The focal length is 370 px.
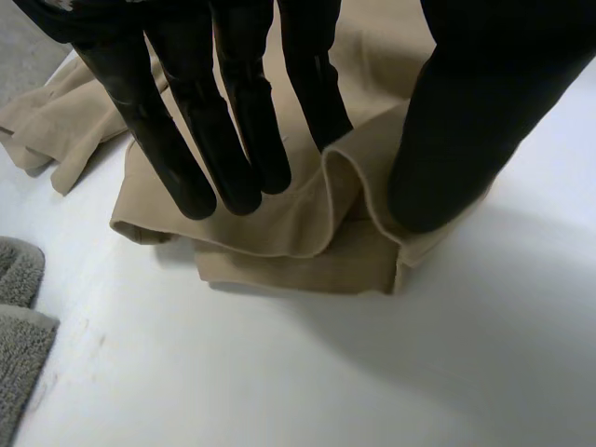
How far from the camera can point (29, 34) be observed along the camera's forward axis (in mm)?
592

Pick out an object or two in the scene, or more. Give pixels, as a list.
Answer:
- leg hem (345,186)

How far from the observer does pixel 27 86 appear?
0.608 m

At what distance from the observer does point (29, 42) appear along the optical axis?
0.595m

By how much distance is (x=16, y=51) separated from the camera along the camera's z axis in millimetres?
587
